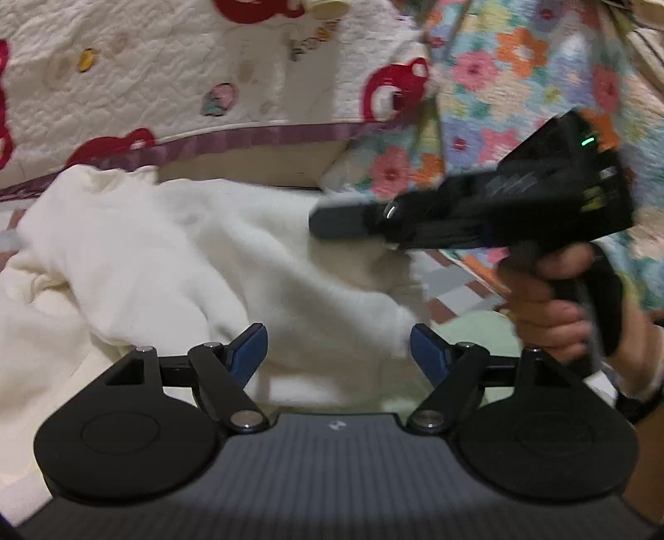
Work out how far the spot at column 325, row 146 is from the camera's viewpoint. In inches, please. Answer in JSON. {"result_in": 28.9}
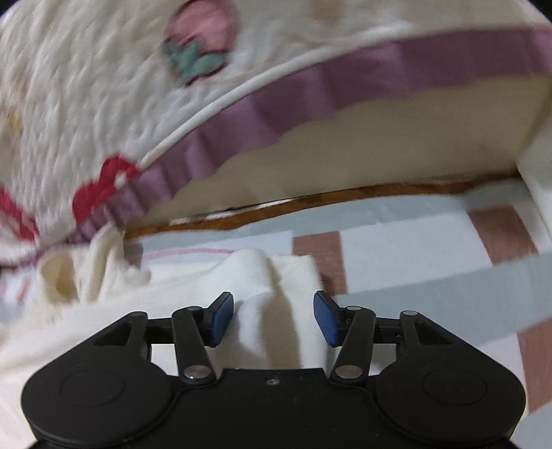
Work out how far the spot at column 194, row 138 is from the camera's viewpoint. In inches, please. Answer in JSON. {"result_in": 8.2}
